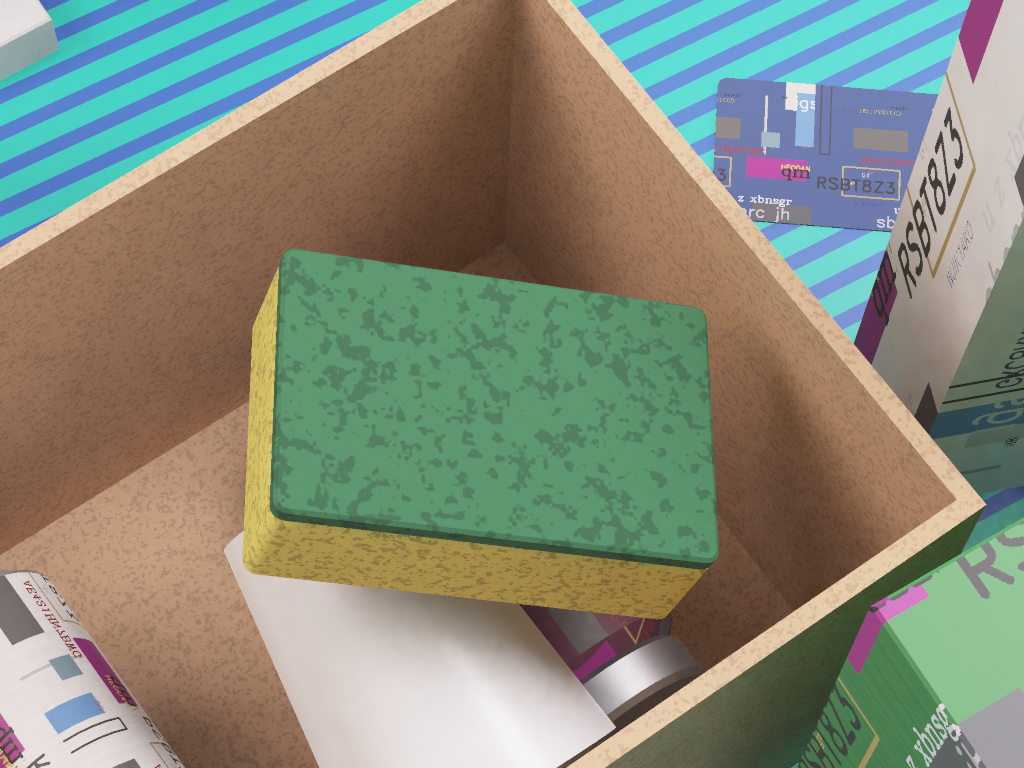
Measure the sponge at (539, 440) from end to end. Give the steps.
True size ≈ 11.9 cm
Opposite edges: (249, 408), (713, 460)
Apparent size = √((713 - 249)² + (460 - 408)²) = 467 px
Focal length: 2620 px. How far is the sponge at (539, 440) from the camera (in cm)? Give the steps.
Depth = focal length × true size / apparent size = 2620 × 11.9 / 467 = 66.8 cm
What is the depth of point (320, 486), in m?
0.630
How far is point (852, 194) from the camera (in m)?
0.877
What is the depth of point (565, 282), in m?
0.831
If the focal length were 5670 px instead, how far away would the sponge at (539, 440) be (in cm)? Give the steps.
Depth = focal length × true size / apparent size = 5670 × 11.9 / 467 = 144.5 cm
